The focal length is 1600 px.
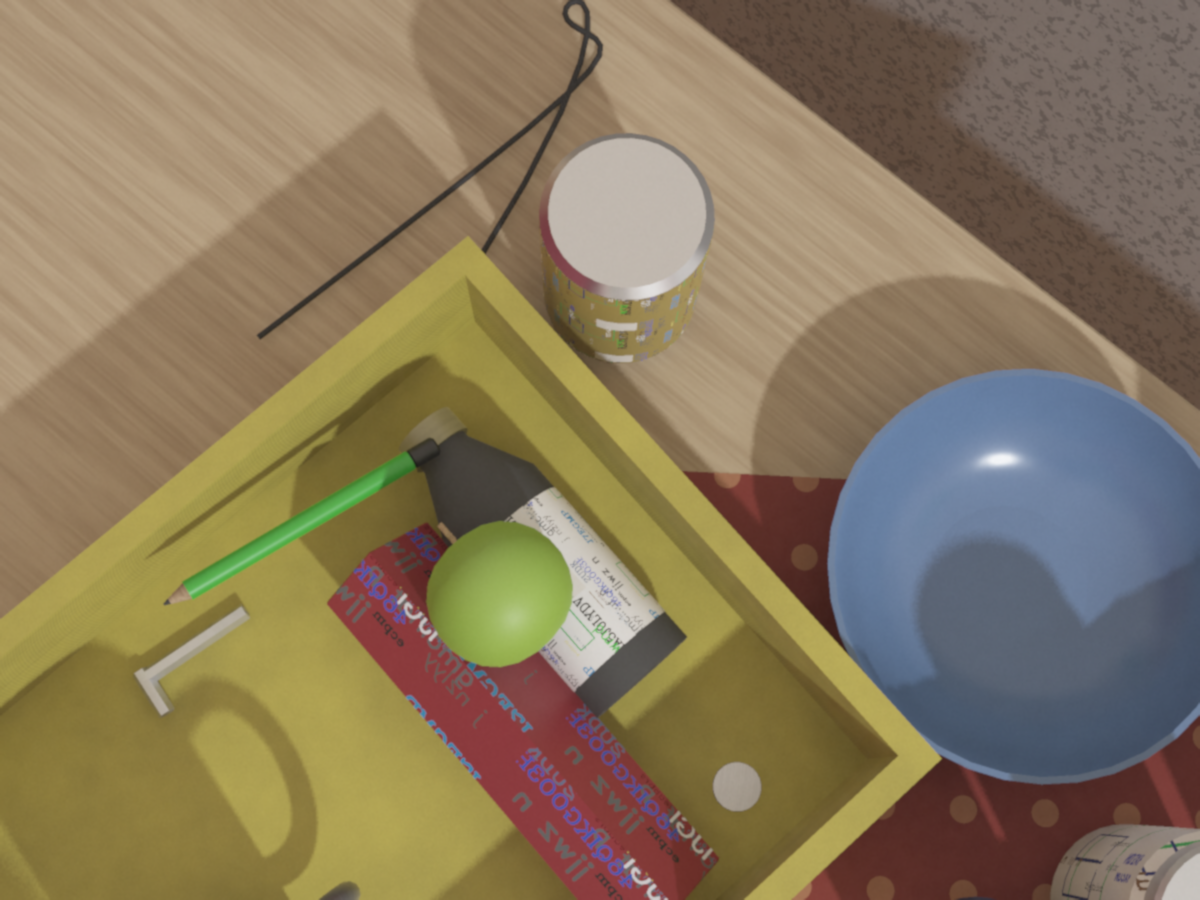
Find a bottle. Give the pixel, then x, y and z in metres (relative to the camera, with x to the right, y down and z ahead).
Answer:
(604, 592), at (0.002, 0.061, 0.690)

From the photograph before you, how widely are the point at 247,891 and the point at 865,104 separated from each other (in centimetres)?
77.0

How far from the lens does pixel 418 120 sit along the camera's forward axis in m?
0.793

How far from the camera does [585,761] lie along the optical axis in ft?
2.228

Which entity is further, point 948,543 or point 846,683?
point 948,543

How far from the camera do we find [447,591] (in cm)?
64.0

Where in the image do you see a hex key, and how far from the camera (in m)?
(181, 656), 0.726 m

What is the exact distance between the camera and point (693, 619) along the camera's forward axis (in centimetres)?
74.0

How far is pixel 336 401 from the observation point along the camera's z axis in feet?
2.334

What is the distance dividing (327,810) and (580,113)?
0.356 metres

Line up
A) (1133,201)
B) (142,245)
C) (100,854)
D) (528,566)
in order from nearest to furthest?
1. (528,566)
2. (100,854)
3. (142,245)
4. (1133,201)

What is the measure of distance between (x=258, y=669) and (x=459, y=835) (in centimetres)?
11.9

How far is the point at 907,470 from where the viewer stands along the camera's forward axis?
0.740 meters

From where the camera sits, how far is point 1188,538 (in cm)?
72.5

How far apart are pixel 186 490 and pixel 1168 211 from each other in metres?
0.681

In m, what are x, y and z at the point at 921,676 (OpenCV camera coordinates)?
(0.146, 0.103, 0.727)

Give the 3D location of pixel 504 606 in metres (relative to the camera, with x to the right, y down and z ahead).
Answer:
(-0.038, 0.062, 0.633)

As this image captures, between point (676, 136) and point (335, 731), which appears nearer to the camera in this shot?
point (335, 731)

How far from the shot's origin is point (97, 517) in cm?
74.9
